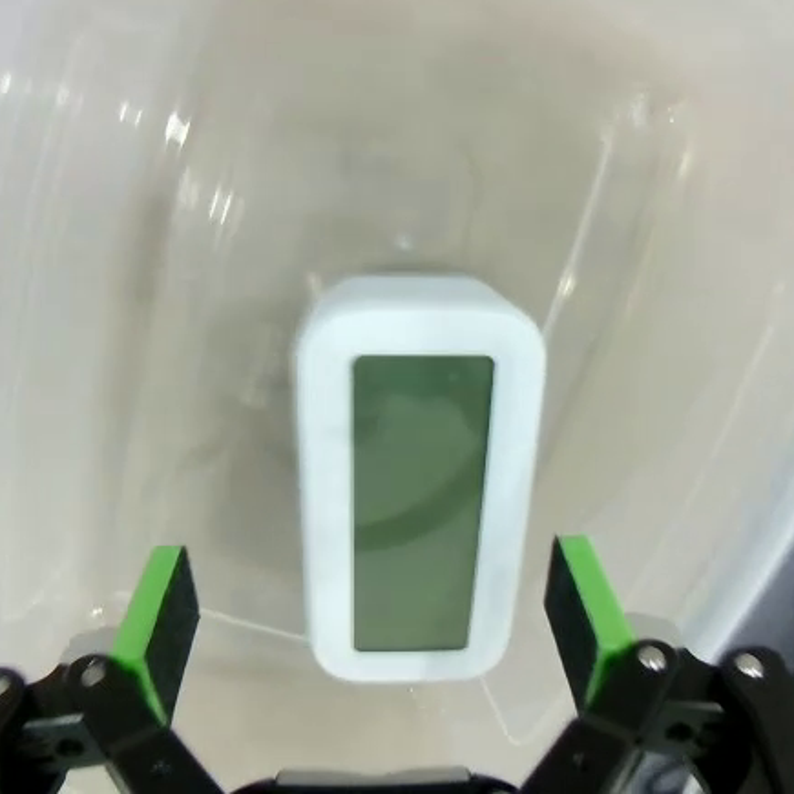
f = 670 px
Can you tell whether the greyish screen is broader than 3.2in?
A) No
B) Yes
A) No
